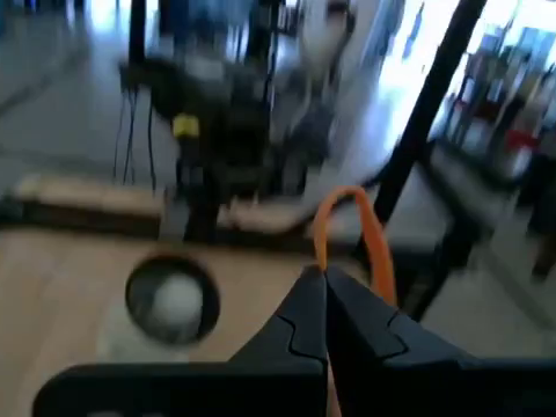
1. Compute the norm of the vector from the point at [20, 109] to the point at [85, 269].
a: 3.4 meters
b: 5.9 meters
a: 3.4 meters
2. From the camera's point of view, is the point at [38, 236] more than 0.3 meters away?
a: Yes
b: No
a: Yes
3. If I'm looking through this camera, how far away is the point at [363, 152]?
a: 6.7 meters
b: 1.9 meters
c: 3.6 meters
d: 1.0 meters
c: 3.6 meters
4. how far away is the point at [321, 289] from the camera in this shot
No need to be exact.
0.1 meters.
